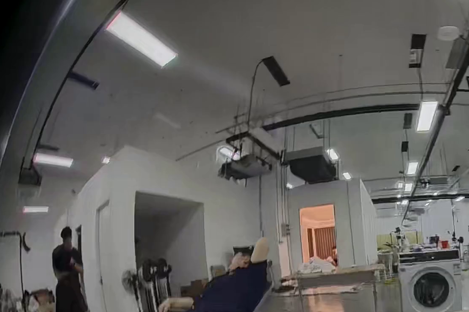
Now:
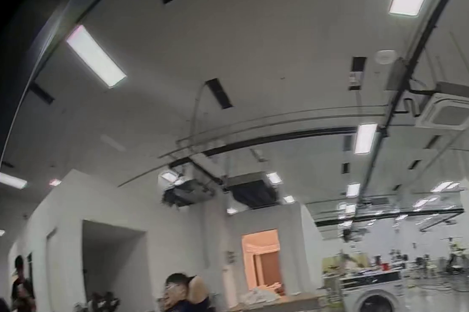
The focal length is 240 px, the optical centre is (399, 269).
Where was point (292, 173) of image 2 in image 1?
[351, 149]
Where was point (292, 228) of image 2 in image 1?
[349, 204]
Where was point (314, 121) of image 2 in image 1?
[372, 98]
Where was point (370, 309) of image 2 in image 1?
[424, 287]
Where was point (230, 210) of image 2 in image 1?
[287, 184]
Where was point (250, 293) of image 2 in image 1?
[306, 263]
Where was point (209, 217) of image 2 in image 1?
[266, 191]
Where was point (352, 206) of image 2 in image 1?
[409, 185]
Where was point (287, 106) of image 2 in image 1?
[345, 84]
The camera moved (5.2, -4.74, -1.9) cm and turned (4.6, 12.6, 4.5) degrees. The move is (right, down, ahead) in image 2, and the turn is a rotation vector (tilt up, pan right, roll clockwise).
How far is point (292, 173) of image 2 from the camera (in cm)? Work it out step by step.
In image 1: (351, 149)
Lens distortion: too large to triangulate
Depth by eye ≈ 864.7 cm
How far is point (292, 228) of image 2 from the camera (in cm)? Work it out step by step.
In image 1: (349, 204)
Lens distortion: too large to triangulate
Depth by eye ≈ 664.2 cm
